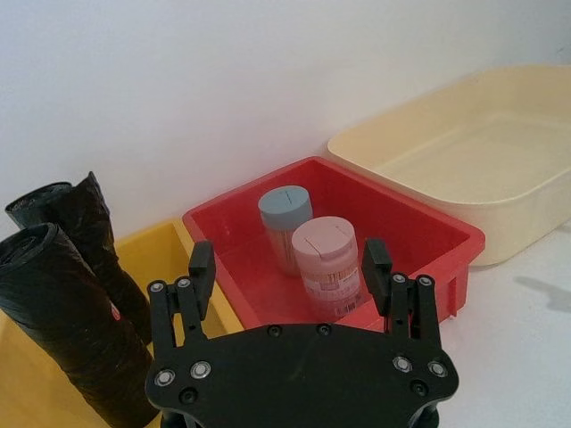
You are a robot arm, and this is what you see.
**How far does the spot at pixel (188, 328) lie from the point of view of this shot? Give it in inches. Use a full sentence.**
The spot at pixel (188, 328) appears at a camera distance of 5.2 inches.

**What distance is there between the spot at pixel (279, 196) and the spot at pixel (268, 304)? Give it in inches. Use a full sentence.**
The distance separating the spot at pixel (279, 196) and the spot at pixel (268, 304) is roughly 4.3 inches.

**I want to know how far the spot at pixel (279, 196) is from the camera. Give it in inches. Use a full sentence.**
The spot at pixel (279, 196) lies at roughly 14.0 inches from the camera.

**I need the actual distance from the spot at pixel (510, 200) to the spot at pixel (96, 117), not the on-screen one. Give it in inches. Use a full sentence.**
Measured in 3D, the distance from the spot at pixel (510, 200) to the spot at pixel (96, 117) is 15.3 inches.

